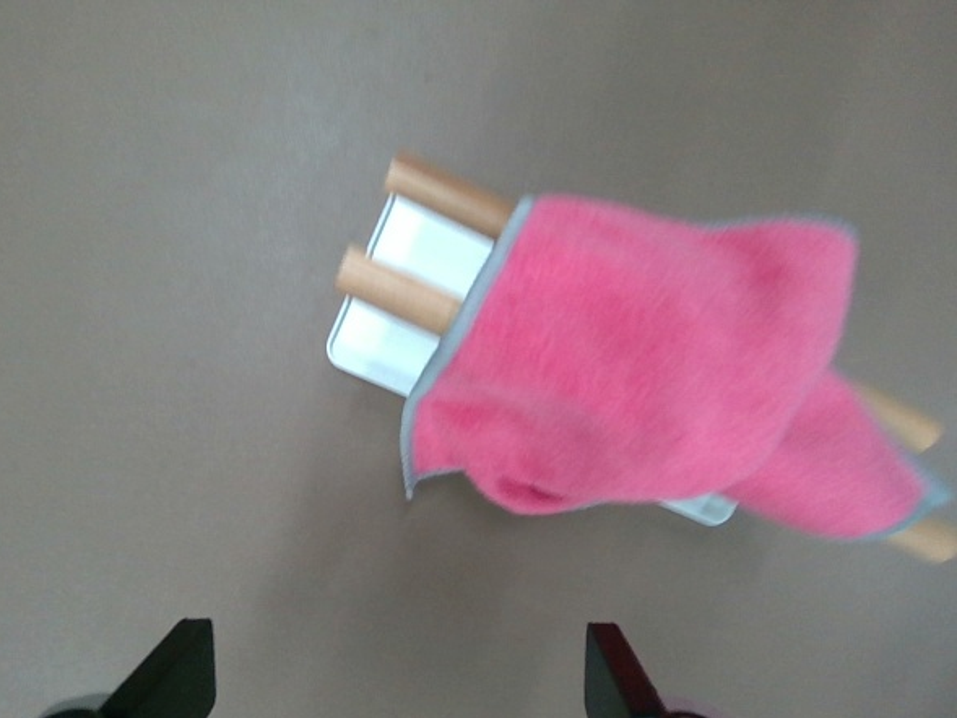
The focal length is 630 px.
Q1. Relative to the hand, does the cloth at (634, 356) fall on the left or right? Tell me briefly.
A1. Looks like right.

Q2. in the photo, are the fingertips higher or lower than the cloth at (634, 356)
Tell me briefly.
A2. In the photo, the fingertips appear lower than the cloth at (634, 356).

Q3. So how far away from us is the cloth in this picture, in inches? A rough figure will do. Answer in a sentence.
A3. It's about 8 inches away.

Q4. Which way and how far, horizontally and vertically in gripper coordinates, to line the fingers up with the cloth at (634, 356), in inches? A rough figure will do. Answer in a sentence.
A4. Shift 3 inches right and 3 inches up.

